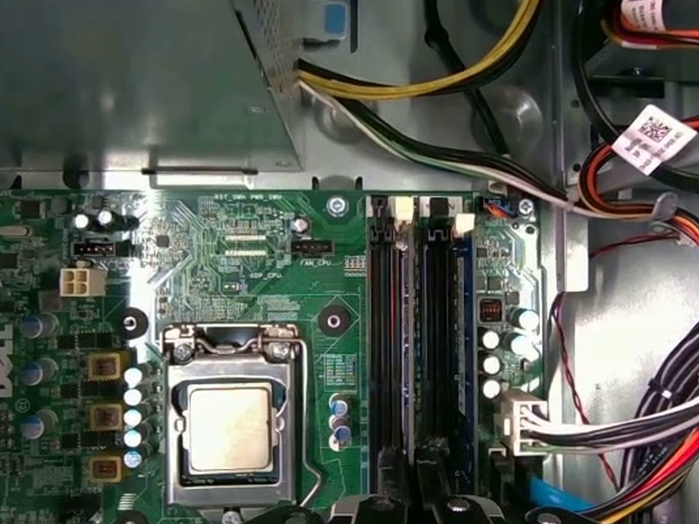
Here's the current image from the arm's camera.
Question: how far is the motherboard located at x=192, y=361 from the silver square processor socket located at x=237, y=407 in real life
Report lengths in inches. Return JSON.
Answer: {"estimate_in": 0.9}

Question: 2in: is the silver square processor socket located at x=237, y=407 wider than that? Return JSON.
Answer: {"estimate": false}

